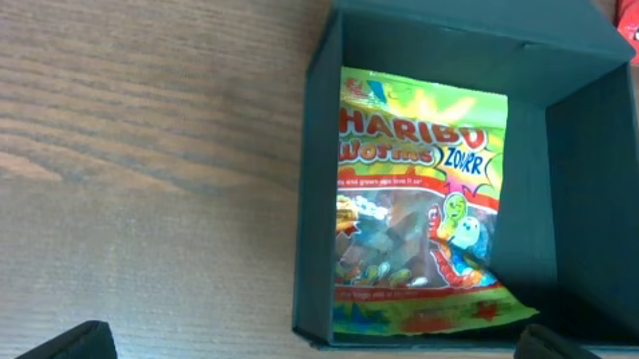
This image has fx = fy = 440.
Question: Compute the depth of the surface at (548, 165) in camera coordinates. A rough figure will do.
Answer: 34 cm.

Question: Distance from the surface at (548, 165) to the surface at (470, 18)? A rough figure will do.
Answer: 14 cm.

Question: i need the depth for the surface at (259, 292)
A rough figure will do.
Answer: 27 cm.

